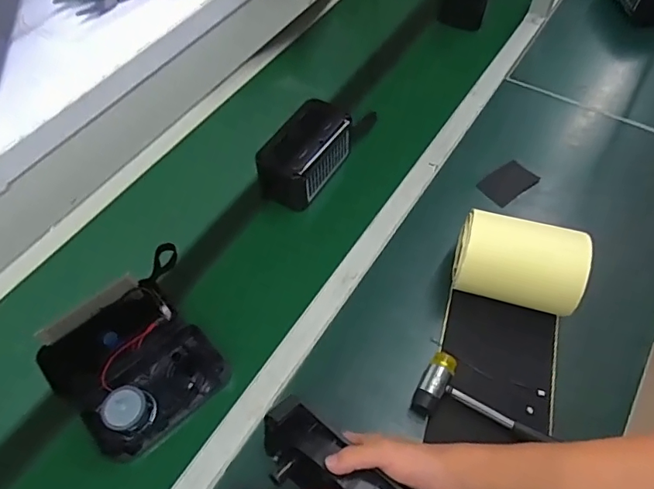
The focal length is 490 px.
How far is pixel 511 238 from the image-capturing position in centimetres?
67.1

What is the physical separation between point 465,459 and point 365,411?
229 millimetres

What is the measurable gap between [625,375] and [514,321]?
0.188 meters

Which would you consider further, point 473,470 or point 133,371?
point 133,371

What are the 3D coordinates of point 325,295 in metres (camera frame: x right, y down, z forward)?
(-0.003, 0.077, 0.737)

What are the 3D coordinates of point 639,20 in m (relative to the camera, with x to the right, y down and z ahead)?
(0.686, -0.492, 1.080)

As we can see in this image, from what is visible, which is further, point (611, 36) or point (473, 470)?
point (611, 36)

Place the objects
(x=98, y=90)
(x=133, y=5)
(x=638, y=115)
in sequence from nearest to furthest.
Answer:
(x=98, y=90) < (x=133, y=5) < (x=638, y=115)

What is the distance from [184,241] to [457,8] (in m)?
0.762

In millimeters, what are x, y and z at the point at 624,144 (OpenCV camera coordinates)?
(551, -186, 913)

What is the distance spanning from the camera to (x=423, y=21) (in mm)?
1055

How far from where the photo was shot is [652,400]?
1.502 meters

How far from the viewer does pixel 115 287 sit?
0.688 meters

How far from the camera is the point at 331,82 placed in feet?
4.076

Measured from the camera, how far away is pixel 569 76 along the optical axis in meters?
1.238

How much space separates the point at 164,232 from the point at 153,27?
1.951 ft

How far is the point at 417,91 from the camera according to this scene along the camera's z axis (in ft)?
3.578

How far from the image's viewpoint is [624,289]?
2.466 feet

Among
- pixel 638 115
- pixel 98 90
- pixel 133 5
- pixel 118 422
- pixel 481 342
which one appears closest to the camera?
pixel 98 90

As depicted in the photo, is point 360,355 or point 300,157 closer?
point 360,355

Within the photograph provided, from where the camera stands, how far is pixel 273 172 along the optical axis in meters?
0.766

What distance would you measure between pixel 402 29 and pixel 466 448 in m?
0.871

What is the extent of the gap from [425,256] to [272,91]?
60.4 centimetres
